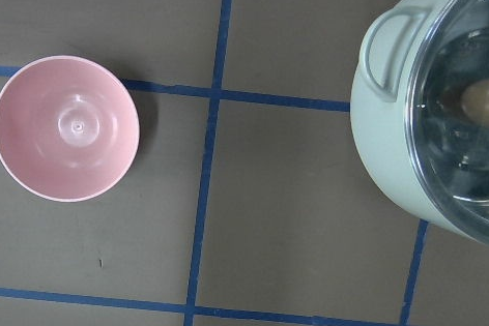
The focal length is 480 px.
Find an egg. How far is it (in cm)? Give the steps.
Pixel: (485, 98)
Edges: (484, 80), (484, 126)
Span in the image = 126 − 80 = 46 px
Physical span ≈ 4.3 cm
Distance from the camera = focal length × physical span ÷ span in the image = 480 × 4.3 ÷ 46 = 44.9 cm
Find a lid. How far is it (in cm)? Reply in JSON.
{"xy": [458, 117], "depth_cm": 44.5}
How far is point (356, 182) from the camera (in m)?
0.51
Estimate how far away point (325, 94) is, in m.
0.49
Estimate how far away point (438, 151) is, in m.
0.45
